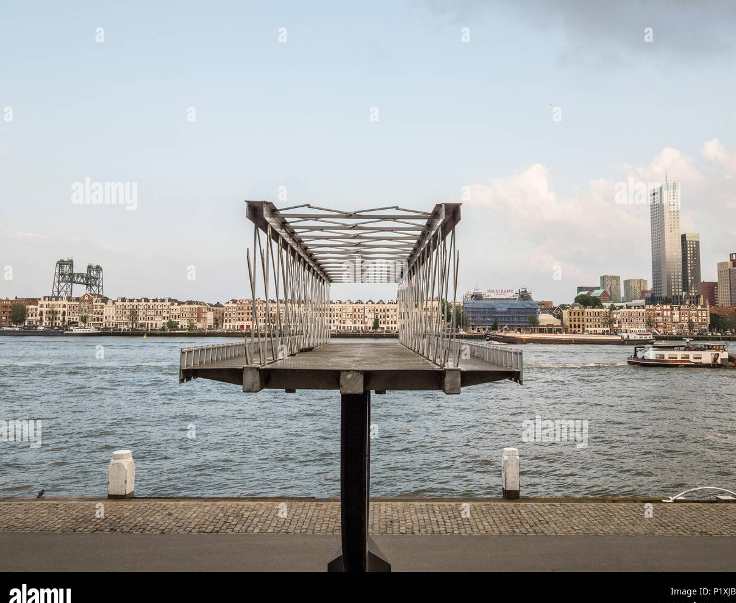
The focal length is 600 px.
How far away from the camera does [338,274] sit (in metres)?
22.9

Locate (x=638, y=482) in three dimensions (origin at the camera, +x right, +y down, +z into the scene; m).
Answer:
(11.49, 7.69, 25.33)

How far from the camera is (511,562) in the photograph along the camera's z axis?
10559 millimetres

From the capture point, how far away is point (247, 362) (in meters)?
9.84

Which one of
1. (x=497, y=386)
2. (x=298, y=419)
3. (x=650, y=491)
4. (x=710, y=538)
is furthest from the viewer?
(x=497, y=386)

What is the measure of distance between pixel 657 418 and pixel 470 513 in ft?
118

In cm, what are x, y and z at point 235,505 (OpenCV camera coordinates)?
(-316, 487, 1438)

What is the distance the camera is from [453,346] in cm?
941

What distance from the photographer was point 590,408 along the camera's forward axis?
4900 centimetres

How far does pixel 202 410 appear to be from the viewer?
4768cm

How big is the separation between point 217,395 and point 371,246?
4950 cm

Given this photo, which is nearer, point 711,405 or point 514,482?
point 514,482

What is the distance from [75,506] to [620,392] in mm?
55658

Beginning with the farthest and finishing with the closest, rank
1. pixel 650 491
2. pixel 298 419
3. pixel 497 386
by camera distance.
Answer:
pixel 497 386 > pixel 298 419 > pixel 650 491

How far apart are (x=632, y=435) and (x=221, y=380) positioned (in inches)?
1364

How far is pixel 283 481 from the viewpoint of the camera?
980 inches

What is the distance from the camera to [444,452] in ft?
101

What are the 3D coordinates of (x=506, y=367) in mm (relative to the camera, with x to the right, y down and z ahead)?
(2347, 1118, 10144)

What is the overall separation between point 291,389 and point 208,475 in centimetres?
1906

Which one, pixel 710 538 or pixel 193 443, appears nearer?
pixel 710 538

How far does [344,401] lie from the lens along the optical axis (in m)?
9.35

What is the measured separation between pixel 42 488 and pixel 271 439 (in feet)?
42.1

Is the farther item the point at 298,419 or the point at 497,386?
the point at 497,386
